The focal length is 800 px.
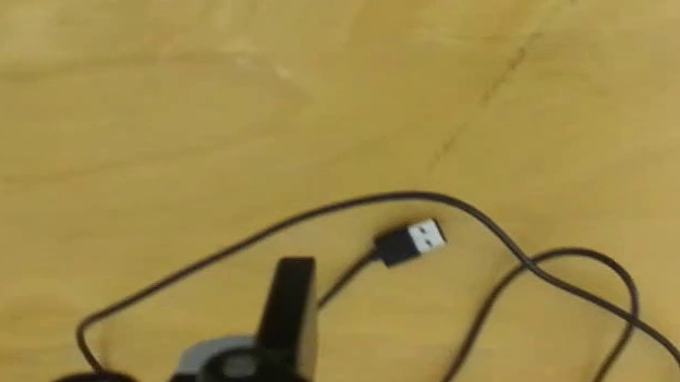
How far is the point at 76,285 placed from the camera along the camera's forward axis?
36.5 cm

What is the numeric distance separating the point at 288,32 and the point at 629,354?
8.02 inches

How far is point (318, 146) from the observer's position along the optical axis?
338mm

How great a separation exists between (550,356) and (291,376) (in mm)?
264

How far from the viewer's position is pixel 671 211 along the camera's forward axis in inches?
12.98

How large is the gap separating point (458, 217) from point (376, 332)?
2.57 inches

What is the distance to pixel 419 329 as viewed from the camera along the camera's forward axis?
355 millimetres

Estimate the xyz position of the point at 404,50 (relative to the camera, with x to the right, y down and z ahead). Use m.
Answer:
(0.026, -0.057, 0.322)

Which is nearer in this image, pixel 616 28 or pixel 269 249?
pixel 616 28

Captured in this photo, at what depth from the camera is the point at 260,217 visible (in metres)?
0.348

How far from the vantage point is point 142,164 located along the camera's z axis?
34.6 cm

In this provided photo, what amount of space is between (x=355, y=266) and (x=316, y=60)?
0.295ft

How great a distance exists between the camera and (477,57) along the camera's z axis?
1.050ft

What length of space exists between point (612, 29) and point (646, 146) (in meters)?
0.050

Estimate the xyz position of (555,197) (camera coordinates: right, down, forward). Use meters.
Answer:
(0.091, 0.003, 0.333)

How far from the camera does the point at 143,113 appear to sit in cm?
34.0

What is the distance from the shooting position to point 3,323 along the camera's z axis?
1.225 ft

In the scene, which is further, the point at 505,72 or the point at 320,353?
the point at 320,353

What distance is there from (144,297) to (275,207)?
75 mm

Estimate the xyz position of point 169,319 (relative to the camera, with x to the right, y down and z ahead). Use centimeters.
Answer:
(-7.7, 5.8, 36.5)
